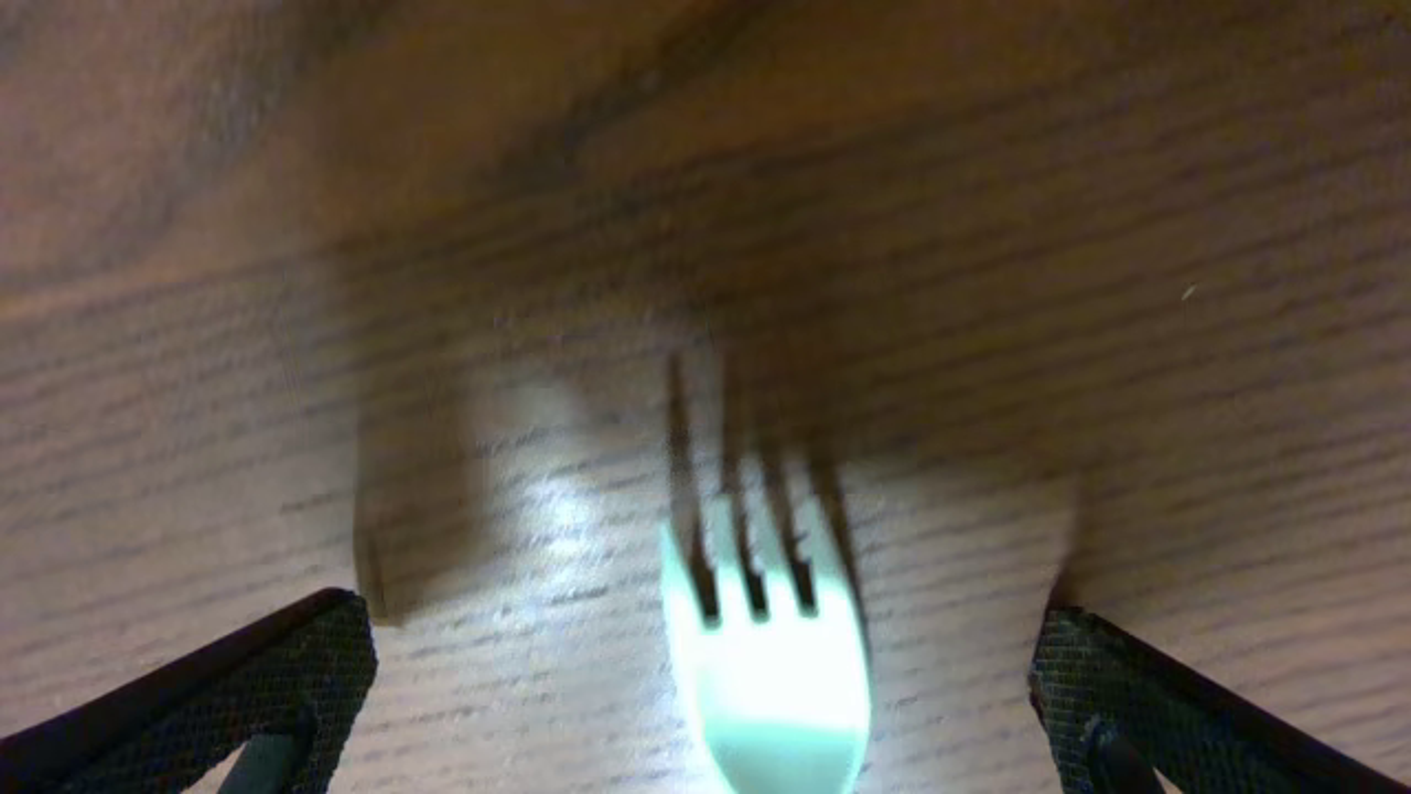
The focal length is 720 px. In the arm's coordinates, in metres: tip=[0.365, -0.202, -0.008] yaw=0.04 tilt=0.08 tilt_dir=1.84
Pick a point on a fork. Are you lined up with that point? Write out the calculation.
Fork: at (772, 664)
Where the gripper would land: (698, 633)
Error right in the image ≈ 0.011 m
Error up in the image ≈ -0.005 m
Image right, in the arm's axes = (cos(yaw), sin(yaw)) = (cos(0.04), sin(0.04)) = (0.999, 0.040)
Image up, in the arm's axes = (-sin(yaw), cos(yaw)) = (-0.040, 0.999)
Move = error right × image right + error up × image up = 0.011 × (0.999, 0.040) + (-0.005) × (-0.040, 0.999) = (0.011, -0.005) m
New position = tip + move = (0.365, -0.202) + (0.011, -0.005) = (0.376, -0.207) m
Distance to move = √(0.011² + (-0.005)²) = 0.012 m
Lined up (within 0.02 m)? 0.012 < 0.02, so yes
